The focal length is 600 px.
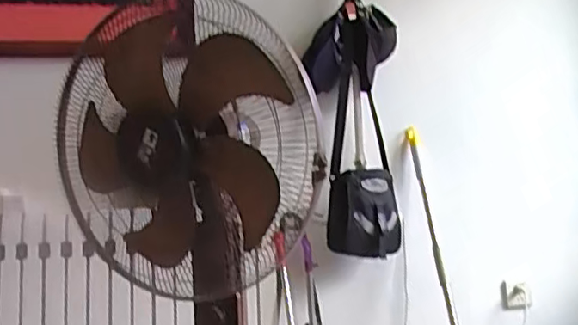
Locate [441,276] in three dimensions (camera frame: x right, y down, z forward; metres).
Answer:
(0.427, 0.319, 1.670)

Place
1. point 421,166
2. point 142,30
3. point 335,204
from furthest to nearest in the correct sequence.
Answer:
point 421,166 > point 335,204 > point 142,30

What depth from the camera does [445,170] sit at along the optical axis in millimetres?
1849

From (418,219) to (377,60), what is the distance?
1.562 feet

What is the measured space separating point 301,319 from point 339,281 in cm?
15.2

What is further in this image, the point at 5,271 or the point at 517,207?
the point at 517,207

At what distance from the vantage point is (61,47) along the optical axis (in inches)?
71.49

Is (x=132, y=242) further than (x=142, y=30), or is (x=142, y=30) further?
(x=132, y=242)

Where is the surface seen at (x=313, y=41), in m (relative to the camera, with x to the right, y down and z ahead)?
(0.068, -0.337, 1.667)

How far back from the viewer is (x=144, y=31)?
36.14 inches

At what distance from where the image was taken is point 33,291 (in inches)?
66.25

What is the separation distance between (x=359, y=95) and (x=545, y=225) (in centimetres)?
73.5

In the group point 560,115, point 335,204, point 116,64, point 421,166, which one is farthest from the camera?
point 560,115

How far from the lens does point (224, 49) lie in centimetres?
86.1

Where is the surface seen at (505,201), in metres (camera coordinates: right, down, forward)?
(0.679, 0.123, 1.872)

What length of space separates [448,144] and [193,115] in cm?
115.2

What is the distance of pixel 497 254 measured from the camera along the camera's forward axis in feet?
5.990

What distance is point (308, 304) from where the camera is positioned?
169.9cm

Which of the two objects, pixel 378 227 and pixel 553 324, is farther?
pixel 553 324

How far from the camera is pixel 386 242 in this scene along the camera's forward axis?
1.644 meters

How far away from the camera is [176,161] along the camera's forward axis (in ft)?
2.953

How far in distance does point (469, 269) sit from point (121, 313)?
1.016 m

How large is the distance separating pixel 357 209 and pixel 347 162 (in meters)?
0.148
